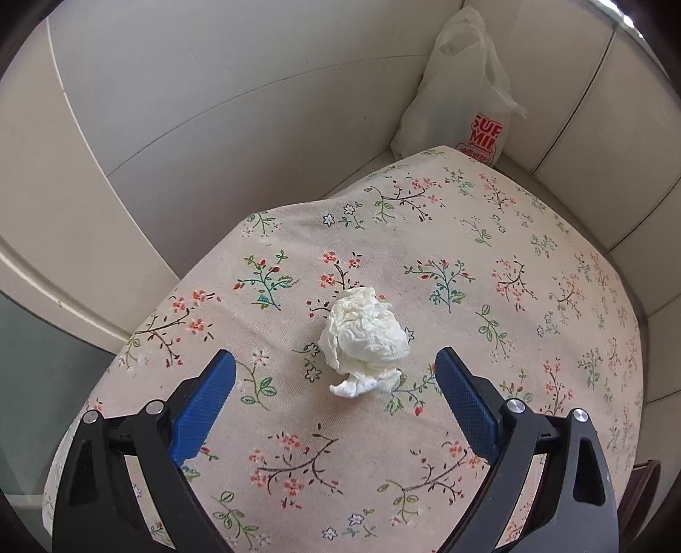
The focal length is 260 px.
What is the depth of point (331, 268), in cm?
17.8
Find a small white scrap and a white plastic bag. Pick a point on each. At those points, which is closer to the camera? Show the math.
Small white scrap: pixel (362, 340), depth: about 13.5 cm
White plastic bag: pixel (462, 106), depth: about 44.2 cm
Comparison: 13.5 < 44.2
Answer: small white scrap
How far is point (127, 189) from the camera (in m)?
0.181
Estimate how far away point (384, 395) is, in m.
0.143
